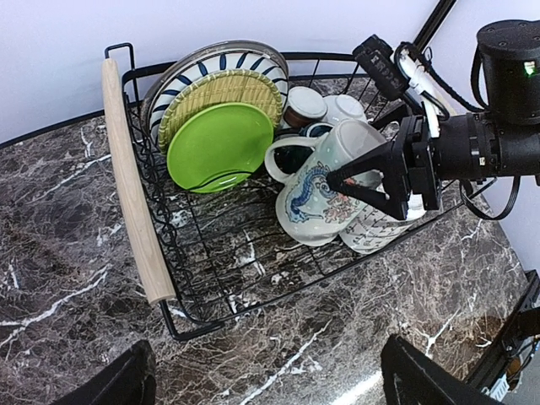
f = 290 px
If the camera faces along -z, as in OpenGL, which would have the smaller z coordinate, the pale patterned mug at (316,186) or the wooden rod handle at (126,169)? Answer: the pale patterned mug
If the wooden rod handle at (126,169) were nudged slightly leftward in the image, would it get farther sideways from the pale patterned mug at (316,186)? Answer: yes
